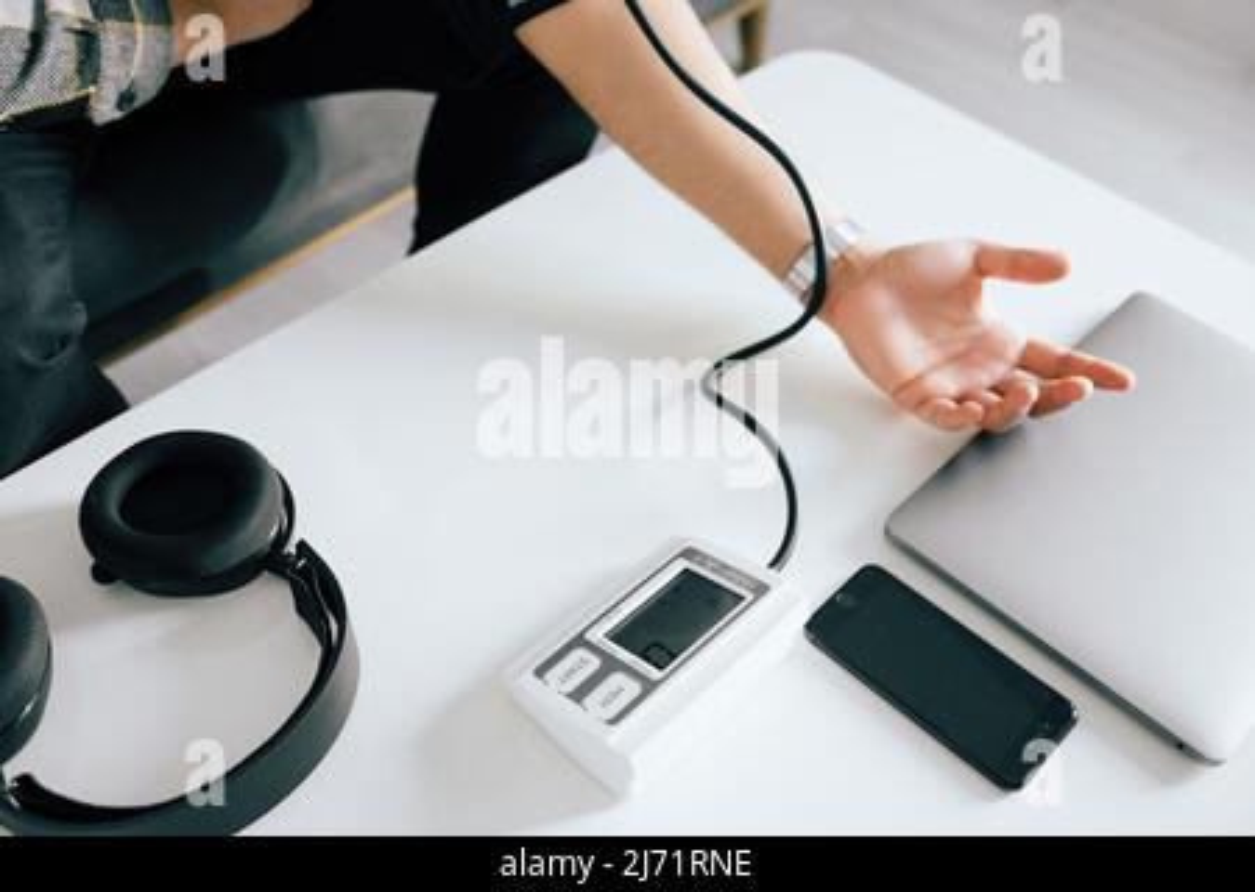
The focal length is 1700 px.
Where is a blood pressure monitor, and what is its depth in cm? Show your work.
Position in the image: (656, 662)
Edges: (550, 734), (779, 578)
Span in pixels = sqrt((779 - 550)**2 + (734 - 578)**2) = 277 px
Real span ~ 12.7 cm
Depth = focal length * real span / span in pixels = 1700 * 12.7 / 277 = 77.9 cm
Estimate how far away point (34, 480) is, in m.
0.86
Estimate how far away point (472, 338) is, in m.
0.95
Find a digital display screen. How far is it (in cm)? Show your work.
Position in the image: (676, 620)
Edges: (623, 648), (726, 589)
Span in pixels = sqrt((726 - 623)**2 + (648 - 589)**2) = 119 px
Real span ~ 5.6 cm
Depth = focal length * real span / span in pixels = 1700 * 5.6 / 119 = 80.0 cm
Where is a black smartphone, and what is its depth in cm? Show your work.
Position in the image: (944, 675)
Edges: (832, 597), (1050, 754)
Span in pixels = sqrt((1050 - 832)**2 + (754 - 597)**2) = 269 px
Real span ~ 12.7 cm
Depth = focal length * real span / span in pixels = 1700 * 12.7 / 269 = 80.3 cm
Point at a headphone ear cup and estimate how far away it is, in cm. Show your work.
Position in the image: (182, 514)
Edges: (82, 531), (283, 500)
Span in pixels = sqrt((283 - 82)**2 + (531 - 500)**2) = 203 px
Real span ~ 9.6 cm
Depth = focal length * real span / span in pixels = 1700 * 9.6 / 203 = 80.4 cm
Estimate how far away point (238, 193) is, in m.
1.19
